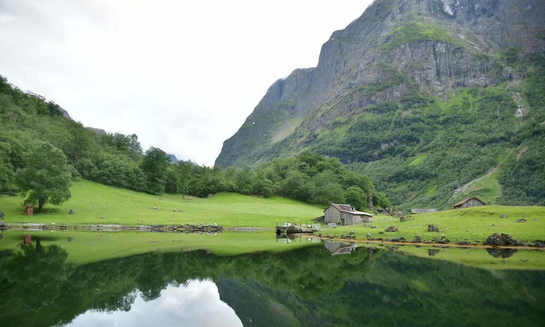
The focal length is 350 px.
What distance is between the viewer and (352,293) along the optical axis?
61.8 ft

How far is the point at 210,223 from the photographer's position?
220 ft

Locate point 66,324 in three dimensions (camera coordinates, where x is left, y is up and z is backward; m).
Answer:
(7.60, -5.91, -12.73)

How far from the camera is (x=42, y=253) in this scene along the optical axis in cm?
2695

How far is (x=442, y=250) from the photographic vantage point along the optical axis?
37688mm

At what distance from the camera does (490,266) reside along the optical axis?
2591 cm

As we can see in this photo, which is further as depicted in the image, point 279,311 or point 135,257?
point 135,257

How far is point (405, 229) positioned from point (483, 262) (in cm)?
2828

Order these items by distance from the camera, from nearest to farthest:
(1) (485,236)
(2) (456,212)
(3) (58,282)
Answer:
(3) (58,282) < (1) (485,236) < (2) (456,212)

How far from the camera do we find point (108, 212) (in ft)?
209

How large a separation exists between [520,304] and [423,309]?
443 cm

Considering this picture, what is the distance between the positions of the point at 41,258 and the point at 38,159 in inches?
1579

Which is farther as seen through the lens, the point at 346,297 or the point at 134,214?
the point at 134,214

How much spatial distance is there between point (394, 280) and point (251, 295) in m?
9.32

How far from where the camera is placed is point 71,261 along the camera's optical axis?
2441cm

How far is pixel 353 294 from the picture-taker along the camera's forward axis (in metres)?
18.6

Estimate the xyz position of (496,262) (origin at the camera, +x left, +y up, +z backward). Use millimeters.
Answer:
(-17939, -7942, -27672)

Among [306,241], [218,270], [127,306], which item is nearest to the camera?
[127,306]

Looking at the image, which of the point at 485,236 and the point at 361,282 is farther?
the point at 485,236

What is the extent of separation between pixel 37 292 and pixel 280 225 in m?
59.8

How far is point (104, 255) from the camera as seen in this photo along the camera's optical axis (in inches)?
1123

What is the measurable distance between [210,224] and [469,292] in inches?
2069

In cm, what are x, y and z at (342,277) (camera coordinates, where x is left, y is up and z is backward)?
(-466, -756, -2297)
